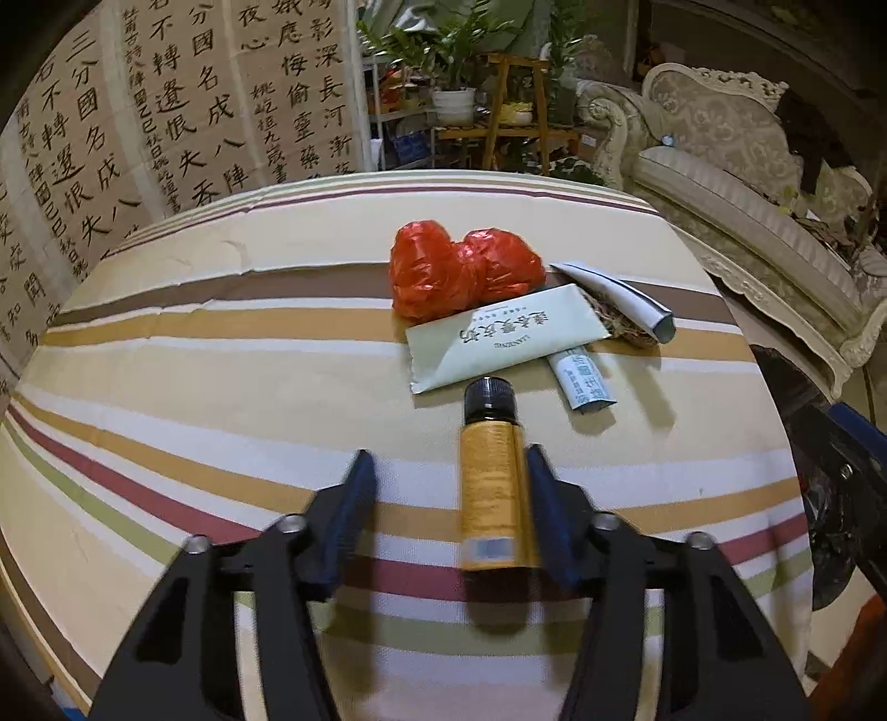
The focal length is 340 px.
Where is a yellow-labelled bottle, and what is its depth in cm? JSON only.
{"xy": [491, 477], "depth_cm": 10.2}
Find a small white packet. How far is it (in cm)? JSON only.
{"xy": [582, 380], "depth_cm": 13.3}
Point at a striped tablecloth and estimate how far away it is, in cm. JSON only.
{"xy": [222, 355], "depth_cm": 15.8}
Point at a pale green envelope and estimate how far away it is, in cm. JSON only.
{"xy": [505, 339], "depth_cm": 14.1}
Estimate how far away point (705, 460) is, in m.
0.115
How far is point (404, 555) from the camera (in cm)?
10.3
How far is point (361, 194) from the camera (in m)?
0.270
